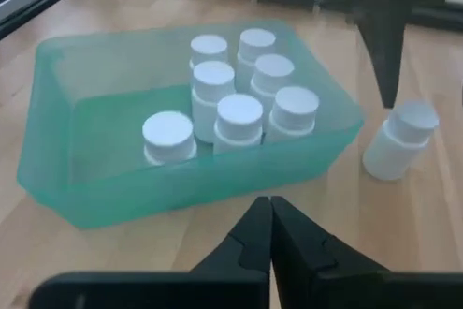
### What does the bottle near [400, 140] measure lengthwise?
8 cm

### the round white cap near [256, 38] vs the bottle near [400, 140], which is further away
the round white cap

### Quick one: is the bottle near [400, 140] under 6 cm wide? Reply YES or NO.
YES

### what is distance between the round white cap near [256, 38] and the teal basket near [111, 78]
16 cm

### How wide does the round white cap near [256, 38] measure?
3 cm

